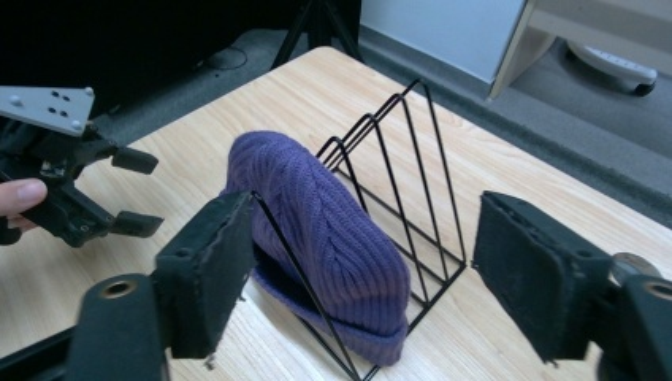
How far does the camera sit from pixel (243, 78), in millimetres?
Roughly 1576 millimetres.
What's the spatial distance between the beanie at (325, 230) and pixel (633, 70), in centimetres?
Roughly 182.1 centimetres.
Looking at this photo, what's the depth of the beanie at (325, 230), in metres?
Roughly 0.196 metres.
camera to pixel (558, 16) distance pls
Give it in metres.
Roughly 1.140 metres.
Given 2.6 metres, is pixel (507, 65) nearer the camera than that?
Yes.
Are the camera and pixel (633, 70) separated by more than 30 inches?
Yes.
